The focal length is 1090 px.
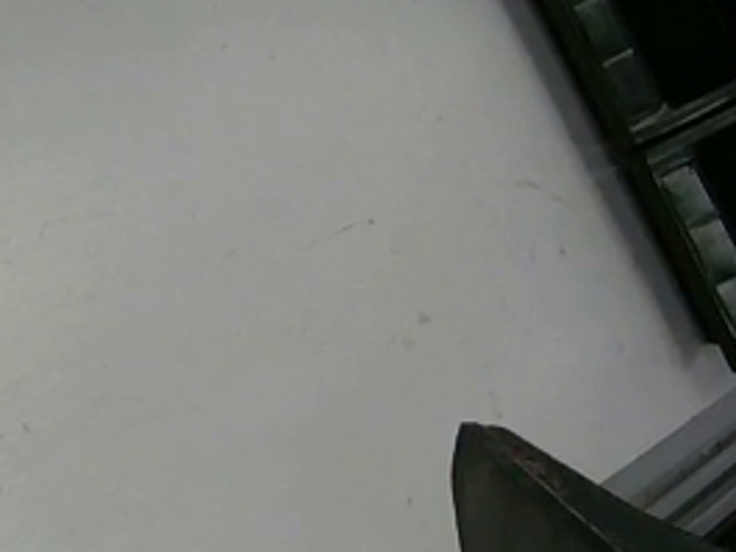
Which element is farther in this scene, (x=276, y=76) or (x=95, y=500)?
(x=276, y=76)

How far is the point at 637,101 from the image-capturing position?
1.838 feet

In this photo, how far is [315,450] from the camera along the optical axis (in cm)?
43.4

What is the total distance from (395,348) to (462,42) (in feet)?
0.546

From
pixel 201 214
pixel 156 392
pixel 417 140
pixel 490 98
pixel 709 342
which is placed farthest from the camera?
pixel 709 342

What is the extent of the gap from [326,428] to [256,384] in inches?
1.41

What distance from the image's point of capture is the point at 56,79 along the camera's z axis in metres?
0.408

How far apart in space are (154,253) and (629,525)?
32.6cm

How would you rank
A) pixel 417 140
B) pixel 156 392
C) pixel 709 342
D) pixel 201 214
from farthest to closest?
pixel 709 342 > pixel 417 140 > pixel 201 214 > pixel 156 392

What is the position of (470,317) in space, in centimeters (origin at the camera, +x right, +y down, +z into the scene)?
(4.5, 1.9, 50.4)

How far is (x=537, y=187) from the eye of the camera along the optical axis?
1.814 ft

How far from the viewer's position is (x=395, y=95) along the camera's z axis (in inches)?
20.18

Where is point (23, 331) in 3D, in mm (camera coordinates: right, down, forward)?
(-121, 20, 373)

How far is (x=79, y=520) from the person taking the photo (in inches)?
14.46

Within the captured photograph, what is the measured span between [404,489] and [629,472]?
0.137m

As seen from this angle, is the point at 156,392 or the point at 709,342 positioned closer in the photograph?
the point at 156,392

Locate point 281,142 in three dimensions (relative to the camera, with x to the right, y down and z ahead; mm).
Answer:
(-37, -56, 465)

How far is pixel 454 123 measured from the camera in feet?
1.742

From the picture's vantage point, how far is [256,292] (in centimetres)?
43.8

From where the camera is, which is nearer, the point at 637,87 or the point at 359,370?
the point at 359,370

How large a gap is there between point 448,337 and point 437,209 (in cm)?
6.0

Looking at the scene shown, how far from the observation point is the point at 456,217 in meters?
0.516

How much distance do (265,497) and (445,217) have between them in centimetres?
16.4
